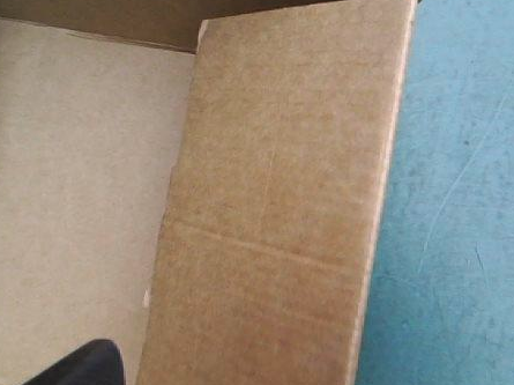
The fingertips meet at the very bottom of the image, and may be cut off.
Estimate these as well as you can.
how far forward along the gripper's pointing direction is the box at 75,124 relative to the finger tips Looks like 189 millimetres.
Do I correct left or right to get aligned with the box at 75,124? Left, judging by the image.
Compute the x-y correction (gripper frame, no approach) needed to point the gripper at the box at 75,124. Move the gripper 124 millimetres left and 22 millimetres up.
